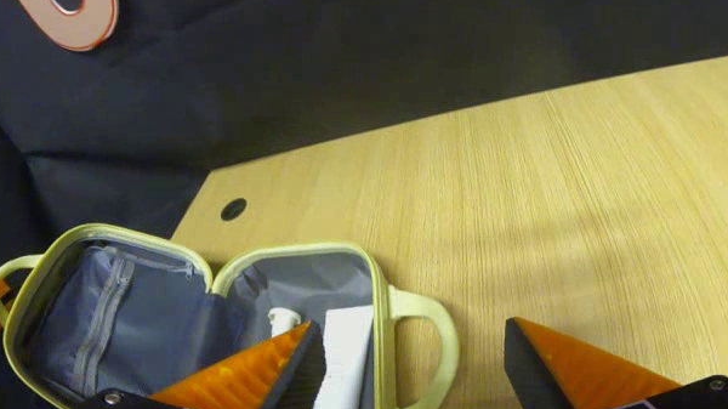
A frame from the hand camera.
Query: How far apart, point to point, are the spot at pixel [353, 205] and the wooden table @ [616, 199]? Reply in plain English.
Result: The wooden table @ [616, 199] lies at a distance from the spot at pixel [353, 205] of about 32.9 cm.
Query: Please compute the straight-line distance between the spot at pixel [221, 148] and the spot at pixel [515, 240]. Reply in plain English.
Result: Taking depth into account, the spot at pixel [221, 148] and the spot at pixel [515, 240] are 52.6 cm apart.
Query: Tell me: the wooden table @ [616, 199] or the spot at pixel [661, 282], which is nearer the camera? Reply in plain English.
Result: In the depth comparison of the wooden table @ [616, 199] and the spot at pixel [661, 282], the closer one is the spot at pixel [661, 282].
Query: What's the depth of the spot at pixel [353, 205] in this frame? Reply in plain English.
Result: From where the picture was taken, the spot at pixel [353, 205] is about 53.5 cm away.
Query: i need the depth for the spot at pixel [485, 368]
Reply in plain English.
Result: The spot at pixel [485, 368] lies at roughly 31.4 cm from the camera.
Query: Estimate the distance between the camera and the spot at pixel [515, 240]. Reply in plain English.
Result: From the lens, the spot at pixel [515, 240] is about 39.6 cm away.
Query: Depth estimate for the spot at pixel [221, 148], please. Reply in plain English.
Result: The camera sees the spot at pixel [221, 148] at a depth of 68.1 cm.
Query: How far is the spot at pixel [488, 28] from where the picture was taken? Reply in plain English.
Result: In camera coordinates, the spot at pixel [488, 28] has a depth of 43.5 cm.
